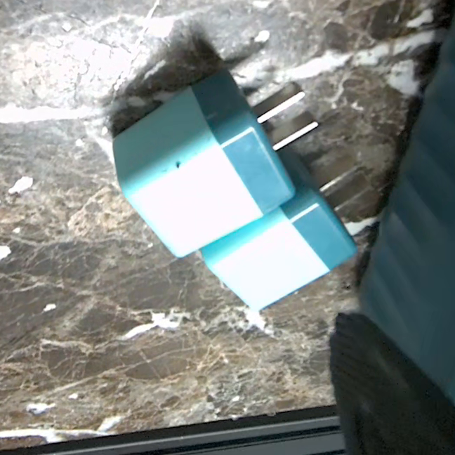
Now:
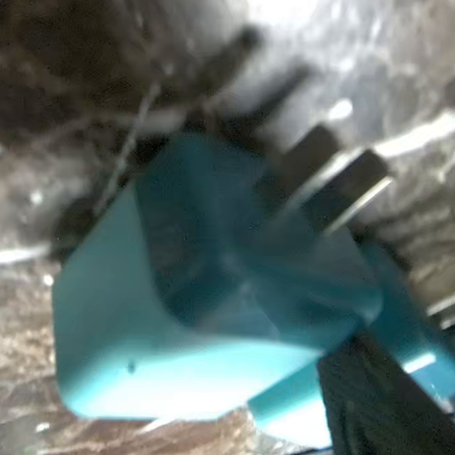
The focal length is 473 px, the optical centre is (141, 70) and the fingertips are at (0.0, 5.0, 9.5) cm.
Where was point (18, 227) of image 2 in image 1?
[70, 91]
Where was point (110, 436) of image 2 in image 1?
[98, 336]
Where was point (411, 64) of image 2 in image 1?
[302, 12]
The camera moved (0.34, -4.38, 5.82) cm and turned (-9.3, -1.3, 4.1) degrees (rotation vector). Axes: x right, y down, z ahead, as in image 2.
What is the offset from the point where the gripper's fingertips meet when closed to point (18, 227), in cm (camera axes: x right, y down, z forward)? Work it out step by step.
In image 1: (70, 91)
Lens distortion: small
Without the rotation = (70, 91) rotated by (9.3, 1.3, -4.1) degrees = (80, 19)
Parallax in y = 19 − 227 = -208 px
Pixels from centre = 19 − 70 = -51 px
Depth = (focal length × move down − pixels from centre × move ahead) / parallax = (473 × (-4.38) − (-51) × 5.82) / (-208) = (-2071.74 − (-296.82)) / (-208) = -1774.92 / (-208) = 8.5 cm
Right of the camera ≈ -2.2 cm
Down from the camera ≈ 2.6 cm
From the fingertips = (right, down, depth) − fingertips = (-2.2, 2.6, 8.5) − (0.0, 5.0, 9.5) = (-2.2, -2.4, -1.0) cm
Between the fingers? no
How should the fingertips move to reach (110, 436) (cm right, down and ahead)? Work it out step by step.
In image 1: (98, 336)
Lens distortion: small
Without the rotation = (98, 336) rotated by (9.3, 1.3, -4.1) degrees = (127, 244)
Parallax in y = 244 − 436 = -192 px
Pixels from centre = 244 − 70 = 174 px
Depth = (focal length × move down − pixels from centre × move ahead) / parallax = (473 × (-4.38) − 174 × 5.82) / (-192) = (-2071.74 − 1012.68) / (-192) = -3084.42 / (-192) = 16.1 cm
Right of the camera ≈ -1.0 cm
Down from the camera ≈ 11.7 cm
From the fingertips = (right, down, depth) − fingertips = (-1.0, 11.7, 16.1) − (0.0, 5.0, 9.5) = (-1.0, 6.7, 6.6) cm
Between the fingers? no
